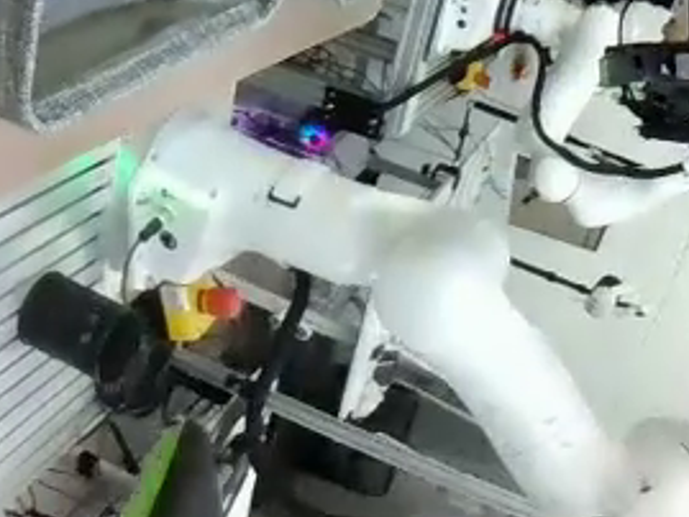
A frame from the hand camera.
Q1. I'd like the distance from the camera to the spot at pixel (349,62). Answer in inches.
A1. Roughly 87.5 inches

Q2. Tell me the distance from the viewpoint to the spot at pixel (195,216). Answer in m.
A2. Roughly 0.969 meters

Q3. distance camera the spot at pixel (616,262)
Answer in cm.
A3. Roughly 382.5 centimeters

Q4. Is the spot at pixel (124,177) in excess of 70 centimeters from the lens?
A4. Yes

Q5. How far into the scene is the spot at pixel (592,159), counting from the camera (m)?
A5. Roughly 1.910 meters

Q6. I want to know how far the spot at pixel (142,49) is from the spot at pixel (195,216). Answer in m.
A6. Roughly 0.475 meters

